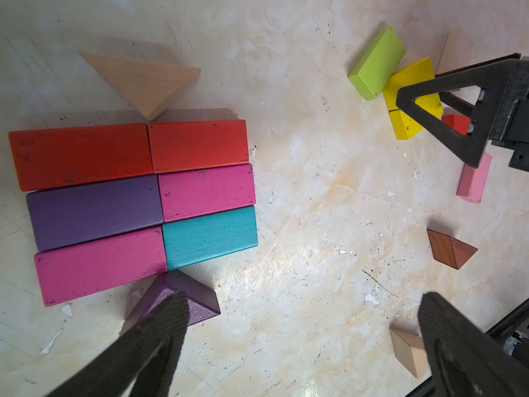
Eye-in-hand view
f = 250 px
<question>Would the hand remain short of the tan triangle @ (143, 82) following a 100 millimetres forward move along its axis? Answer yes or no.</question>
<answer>no</answer>
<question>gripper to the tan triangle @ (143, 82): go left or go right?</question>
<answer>left</answer>
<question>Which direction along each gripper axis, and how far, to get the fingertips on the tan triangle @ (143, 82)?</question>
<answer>left 84 millimetres, up 67 millimetres, forward 75 millimetres</answer>
